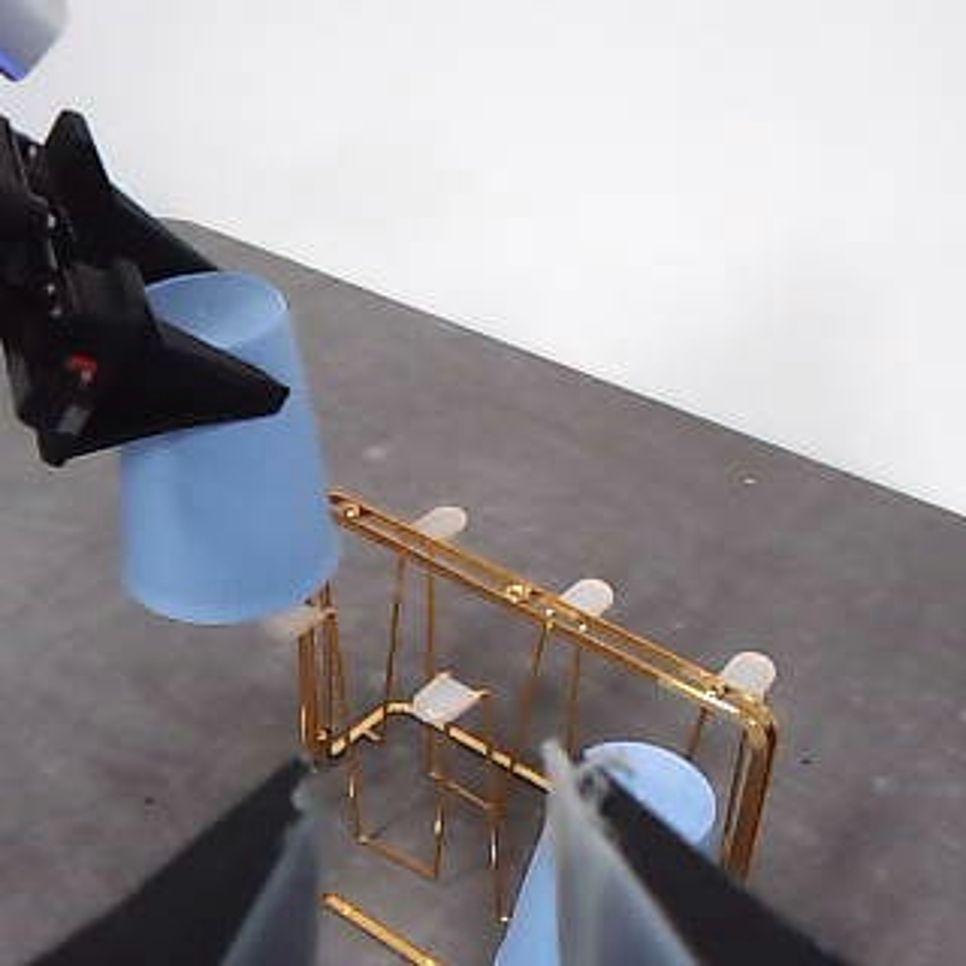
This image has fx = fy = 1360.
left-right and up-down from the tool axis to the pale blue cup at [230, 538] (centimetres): left: 7.8, down: 10.1
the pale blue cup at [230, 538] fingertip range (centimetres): 34.5
